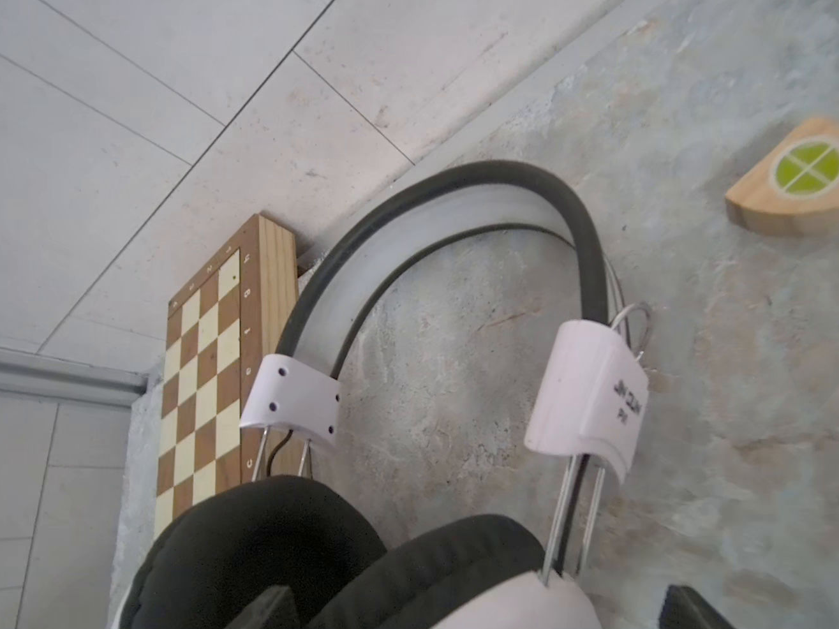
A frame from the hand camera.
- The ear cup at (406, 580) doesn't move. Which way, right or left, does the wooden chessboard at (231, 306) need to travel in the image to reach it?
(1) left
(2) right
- 2
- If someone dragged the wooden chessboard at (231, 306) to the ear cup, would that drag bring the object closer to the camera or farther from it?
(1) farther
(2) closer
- 2
